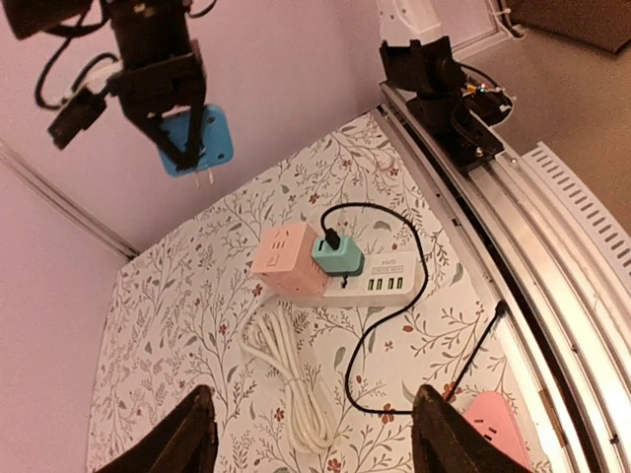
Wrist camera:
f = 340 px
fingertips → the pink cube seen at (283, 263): 0.241 m.
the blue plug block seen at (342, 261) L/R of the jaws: Right.
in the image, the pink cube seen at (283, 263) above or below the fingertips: Above.
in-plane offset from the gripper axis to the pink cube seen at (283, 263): Left 0.030 m; down 0.081 m.
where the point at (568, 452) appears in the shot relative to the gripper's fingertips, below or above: Below.
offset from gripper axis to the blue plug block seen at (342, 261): Right 0.029 m; down 0.080 m.
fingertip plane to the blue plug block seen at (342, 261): 0.226 m.
